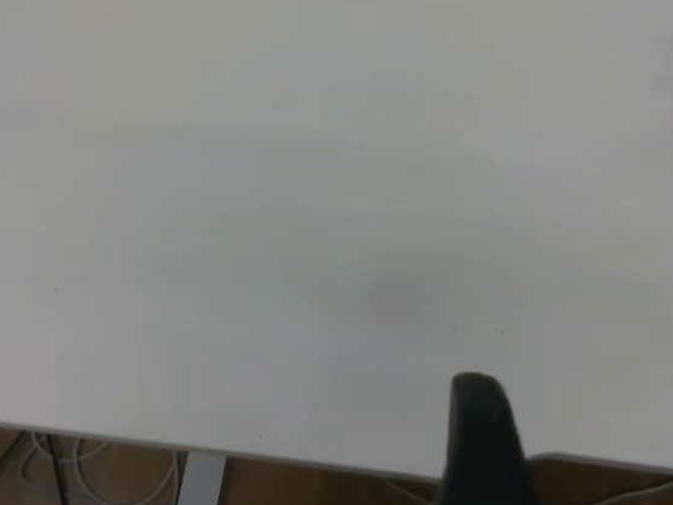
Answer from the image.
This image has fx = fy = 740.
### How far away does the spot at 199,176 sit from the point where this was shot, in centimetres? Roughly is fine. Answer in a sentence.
The spot at 199,176 sits 53 centimetres from the camera.

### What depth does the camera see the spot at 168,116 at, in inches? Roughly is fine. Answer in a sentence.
The estimated depth of the spot at 168,116 from the camera is 22 inches.

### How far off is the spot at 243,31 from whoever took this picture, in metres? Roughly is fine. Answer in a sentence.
The spot at 243,31 is at a depth of 0.58 metres.

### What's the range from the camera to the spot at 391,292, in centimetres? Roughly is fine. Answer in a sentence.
The depth of the spot at 391,292 is 49 centimetres.

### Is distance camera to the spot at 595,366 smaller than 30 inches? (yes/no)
Yes.

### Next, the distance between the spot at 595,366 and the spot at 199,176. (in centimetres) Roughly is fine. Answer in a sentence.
The spot at 595,366 and the spot at 199,176 sit about 29 centimetres from each other.

